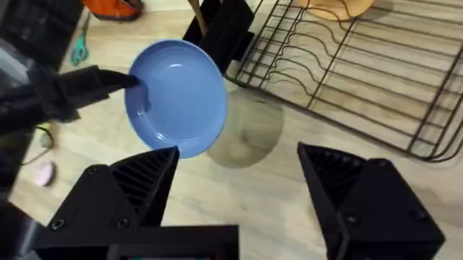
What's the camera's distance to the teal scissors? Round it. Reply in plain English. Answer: The teal scissors sits about 0.89 m away.
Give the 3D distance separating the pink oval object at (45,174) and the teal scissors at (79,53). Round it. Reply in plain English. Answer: They're about 0.41 m apart.
